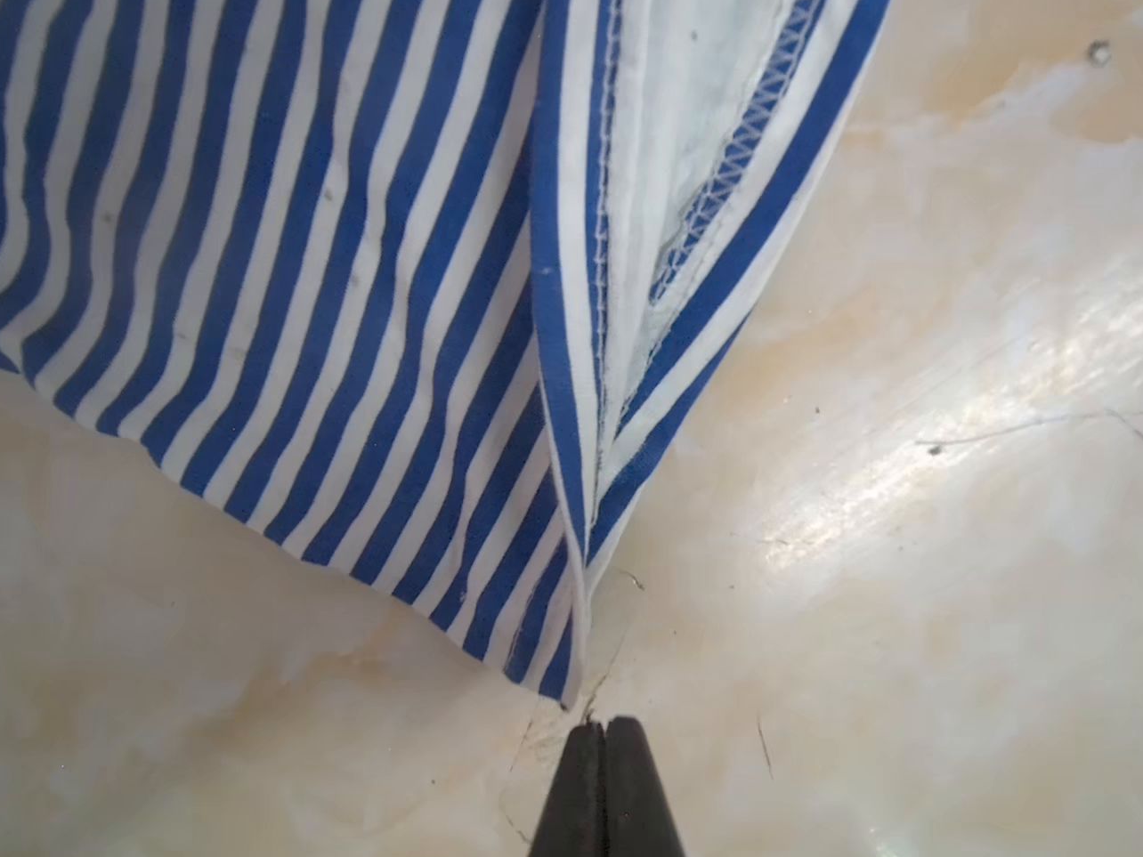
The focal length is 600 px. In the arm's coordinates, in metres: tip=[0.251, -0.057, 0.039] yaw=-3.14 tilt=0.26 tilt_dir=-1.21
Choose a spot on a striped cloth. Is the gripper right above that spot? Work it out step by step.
Striped cloth: at (351, 190)
Spot straight below the gripper: (605, 647)
Offset right in the image ≈ -0.047 m
Offset up in the image ≈ 0.086 m
Image right, in the arm's axes = (cos(yaw), sin(yaw)) = (cos(-3.14), sin(-3.14)) = (-1.000, -0.002)
Image up, in the arm's axes = (-sin(yaw), cos(yaw)) = (0.002, -1.000)
Move = offset right · image right + offset up · image up = -0.047 · (-1.000, -0.002) + 0.086 · (0.002, -1.000) = (0.047, -0.086) m
Target = tip + move = (0.251, -0.057) + (0.047, -0.086) = (0.298, -0.143) m
Distance to move = √(0.047² + (-0.086)²) = 0.098 m
Lined up (within 0.02 m)? 0.098 ≥ 0.02, so no
